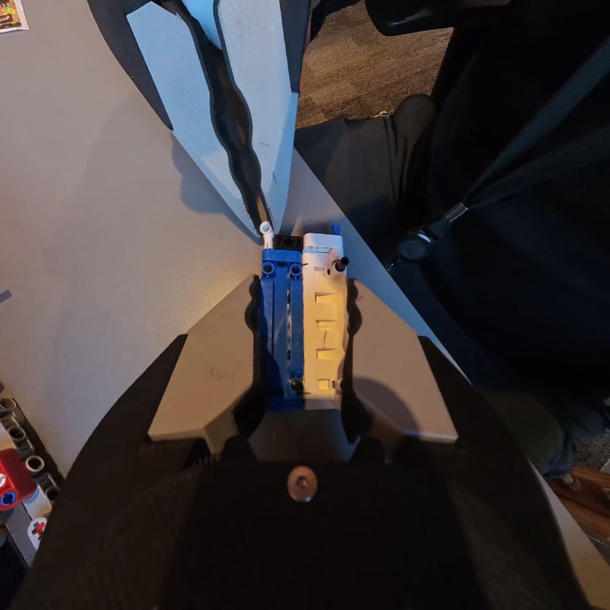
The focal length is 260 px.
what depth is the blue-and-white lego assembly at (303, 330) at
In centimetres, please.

14.1 cm

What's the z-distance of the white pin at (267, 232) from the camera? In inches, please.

5.8 in

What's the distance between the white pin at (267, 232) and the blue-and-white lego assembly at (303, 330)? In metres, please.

0.060 m

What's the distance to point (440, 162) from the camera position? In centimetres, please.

22.0 cm

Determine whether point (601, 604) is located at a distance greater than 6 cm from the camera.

yes

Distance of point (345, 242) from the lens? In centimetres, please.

16.7 cm

